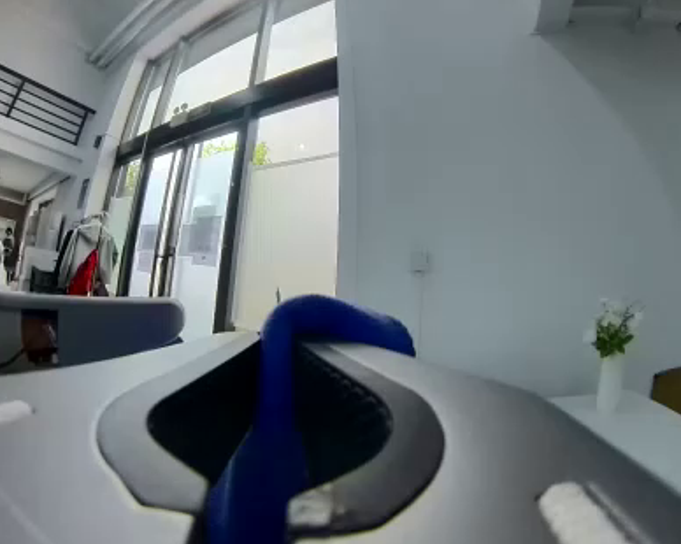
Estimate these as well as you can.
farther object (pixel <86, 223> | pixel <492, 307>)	Pixel <86, 223>
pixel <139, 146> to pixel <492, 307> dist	3.7 meters
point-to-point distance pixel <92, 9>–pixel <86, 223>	4.0 meters
